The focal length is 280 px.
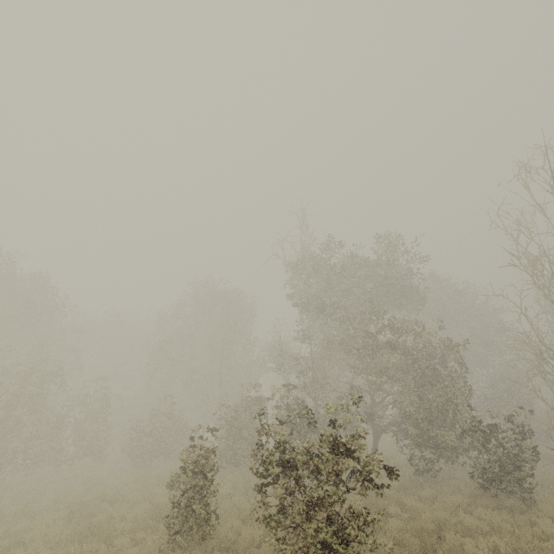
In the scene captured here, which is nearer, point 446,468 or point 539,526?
point 539,526

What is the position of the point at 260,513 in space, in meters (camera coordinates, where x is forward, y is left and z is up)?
(10.12, 0.62, -8.65)

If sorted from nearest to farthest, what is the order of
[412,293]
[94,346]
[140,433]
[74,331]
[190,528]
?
1. [190,528]
2. [412,293]
3. [140,433]
4. [74,331]
5. [94,346]

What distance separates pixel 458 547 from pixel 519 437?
617 centimetres

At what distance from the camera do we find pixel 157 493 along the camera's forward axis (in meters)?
12.2

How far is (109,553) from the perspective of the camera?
769 cm

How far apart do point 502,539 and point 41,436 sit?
22146 mm

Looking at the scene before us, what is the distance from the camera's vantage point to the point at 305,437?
14.4 meters

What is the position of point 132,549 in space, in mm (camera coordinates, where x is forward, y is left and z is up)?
(7867, 4118, -7732)

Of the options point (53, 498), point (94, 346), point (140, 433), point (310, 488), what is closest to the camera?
point (310, 488)

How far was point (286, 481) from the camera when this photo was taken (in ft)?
18.8

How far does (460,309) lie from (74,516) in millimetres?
33585

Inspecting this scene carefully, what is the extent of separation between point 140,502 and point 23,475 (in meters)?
11.9

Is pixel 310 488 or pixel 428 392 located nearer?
pixel 310 488

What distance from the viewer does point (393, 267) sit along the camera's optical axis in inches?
667

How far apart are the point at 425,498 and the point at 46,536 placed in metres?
13.6

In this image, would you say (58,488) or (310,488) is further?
(58,488)

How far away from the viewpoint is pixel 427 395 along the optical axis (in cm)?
1349

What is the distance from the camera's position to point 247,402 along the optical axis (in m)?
18.3

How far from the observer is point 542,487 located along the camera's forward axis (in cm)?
1171

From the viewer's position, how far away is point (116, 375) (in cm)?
3359

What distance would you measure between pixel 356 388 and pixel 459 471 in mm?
6103

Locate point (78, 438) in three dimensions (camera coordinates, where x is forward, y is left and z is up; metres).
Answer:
(19.61, 14.06, -11.43)
